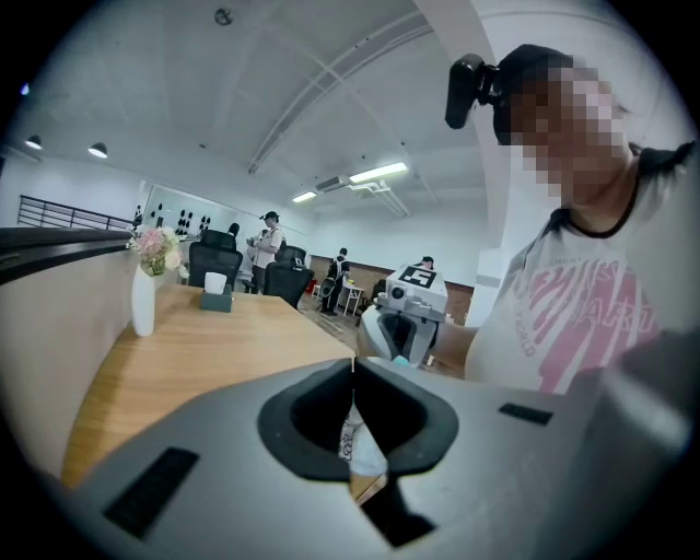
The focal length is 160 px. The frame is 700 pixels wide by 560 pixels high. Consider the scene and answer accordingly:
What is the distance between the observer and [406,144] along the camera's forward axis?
7.215 feet

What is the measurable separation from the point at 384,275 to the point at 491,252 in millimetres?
2326

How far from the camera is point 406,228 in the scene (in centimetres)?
368.2

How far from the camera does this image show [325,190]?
3.430 meters

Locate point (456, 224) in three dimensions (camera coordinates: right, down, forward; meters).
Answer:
(2.205, -1.106, 2.988)

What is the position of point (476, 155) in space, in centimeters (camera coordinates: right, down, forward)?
(196.9, -191.2, 184.2)

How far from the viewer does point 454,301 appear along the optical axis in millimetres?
2862

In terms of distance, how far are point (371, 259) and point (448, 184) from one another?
8.081 ft

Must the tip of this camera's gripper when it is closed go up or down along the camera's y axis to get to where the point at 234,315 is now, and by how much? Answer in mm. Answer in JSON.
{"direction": "down", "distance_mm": 118}

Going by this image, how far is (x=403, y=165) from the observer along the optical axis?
7.020 ft

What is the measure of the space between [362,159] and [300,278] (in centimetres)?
286.9

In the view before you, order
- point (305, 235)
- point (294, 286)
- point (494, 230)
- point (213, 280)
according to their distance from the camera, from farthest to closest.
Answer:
point (305, 235)
point (494, 230)
point (294, 286)
point (213, 280)

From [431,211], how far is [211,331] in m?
4.055

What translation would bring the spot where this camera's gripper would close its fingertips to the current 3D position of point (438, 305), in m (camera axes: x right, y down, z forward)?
(0.121, -0.013, 0.114)

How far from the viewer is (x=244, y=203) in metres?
4.203

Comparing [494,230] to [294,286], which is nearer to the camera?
[294,286]

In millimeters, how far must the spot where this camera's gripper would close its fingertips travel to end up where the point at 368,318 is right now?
100

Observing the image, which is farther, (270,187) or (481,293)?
(270,187)

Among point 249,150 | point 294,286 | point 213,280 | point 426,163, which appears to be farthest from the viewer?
point 249,150

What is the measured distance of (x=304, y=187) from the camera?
460.8cm

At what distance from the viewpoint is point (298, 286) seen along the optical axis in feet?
5.104

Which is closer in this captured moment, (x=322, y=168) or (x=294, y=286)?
(x=294, y=286)

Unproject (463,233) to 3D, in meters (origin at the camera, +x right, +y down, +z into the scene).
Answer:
(2.283, -0.901, 2.897)

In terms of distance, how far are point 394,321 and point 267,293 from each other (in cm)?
140.0

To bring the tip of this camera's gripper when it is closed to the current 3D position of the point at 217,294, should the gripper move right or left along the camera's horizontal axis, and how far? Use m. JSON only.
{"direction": "left", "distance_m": 0.600}

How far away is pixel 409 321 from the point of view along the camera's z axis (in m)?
0.224

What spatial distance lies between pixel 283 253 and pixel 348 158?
279.4 centimetres
